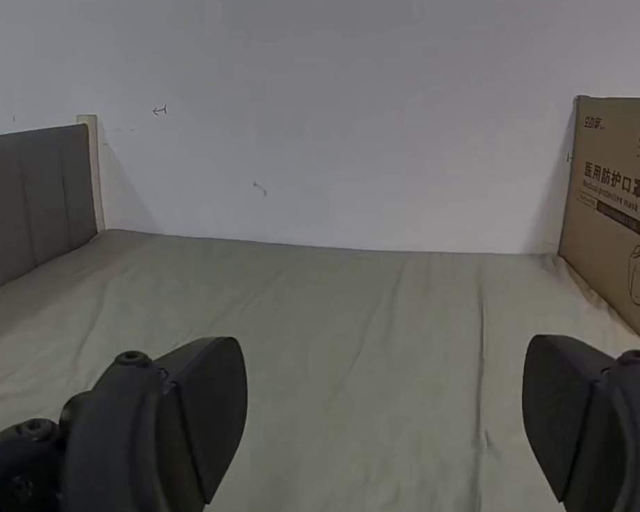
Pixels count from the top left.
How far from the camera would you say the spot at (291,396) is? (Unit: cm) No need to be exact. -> 58 centimetres
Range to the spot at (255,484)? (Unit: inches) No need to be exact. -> 17 inches
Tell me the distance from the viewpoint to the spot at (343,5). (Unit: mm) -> 915 millimetres
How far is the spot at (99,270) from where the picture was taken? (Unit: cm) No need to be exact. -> 94 centimetres
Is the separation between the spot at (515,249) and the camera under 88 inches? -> Yes
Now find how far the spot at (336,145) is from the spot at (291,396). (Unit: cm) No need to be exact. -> 71 centimetres
